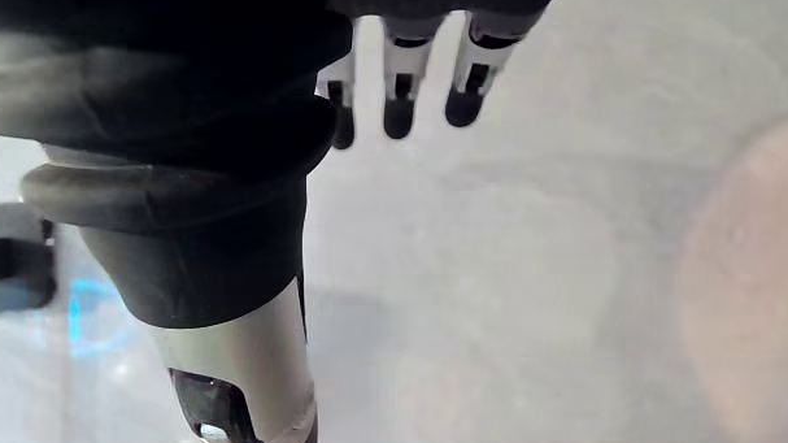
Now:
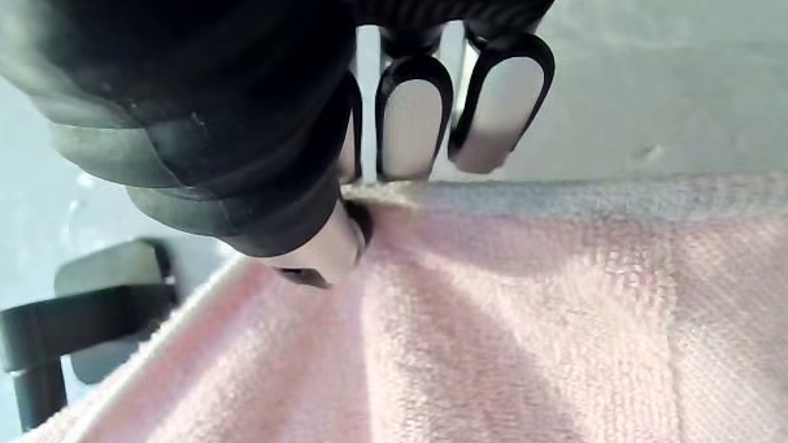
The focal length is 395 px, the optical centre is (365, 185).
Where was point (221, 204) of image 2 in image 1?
[160, 242]
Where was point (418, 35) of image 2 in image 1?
on the gripper
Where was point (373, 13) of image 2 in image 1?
on the gripper
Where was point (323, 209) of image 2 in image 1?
on the gripper
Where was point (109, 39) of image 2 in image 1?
on the gripper
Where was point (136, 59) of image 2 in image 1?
on the gripper
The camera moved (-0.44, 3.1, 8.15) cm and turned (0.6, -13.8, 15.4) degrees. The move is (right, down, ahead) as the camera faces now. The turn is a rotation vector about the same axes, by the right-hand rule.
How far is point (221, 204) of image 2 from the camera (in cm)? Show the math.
In image 1: (160, 242)
Lens distortion: small
Corrected for the turn = (160, 242) rotated by (-0.6, 13.8, -15.4) degrees = (288, 278)
Shift in y = 278 - 204 = 74 px
Pixels from centre = 278 - 185 = 93 px
Depth = (focal length * move down - pixels from centre * move ahead) / shift = (395 * 3.1 - 93 * 8.15) / 74 = (1224.5 - 757.95) / 74 = 466.55 / 74 = 6.3 cm
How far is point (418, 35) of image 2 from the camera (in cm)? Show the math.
In image 1: it moves with the camera, so can't triangulate
Estimated depth ~ 9.5 cm
